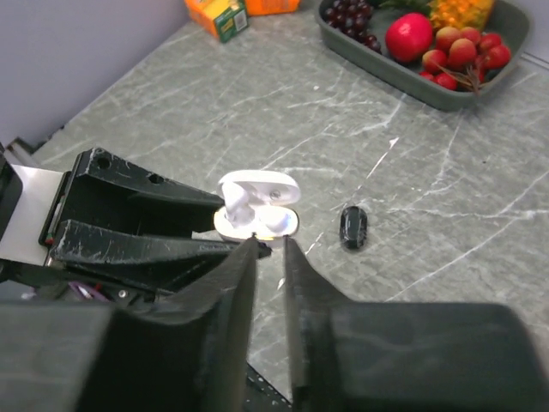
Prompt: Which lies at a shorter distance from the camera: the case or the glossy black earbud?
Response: case

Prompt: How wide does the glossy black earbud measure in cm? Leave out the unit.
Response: 4.0

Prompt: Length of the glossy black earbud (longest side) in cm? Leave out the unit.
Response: 6.7

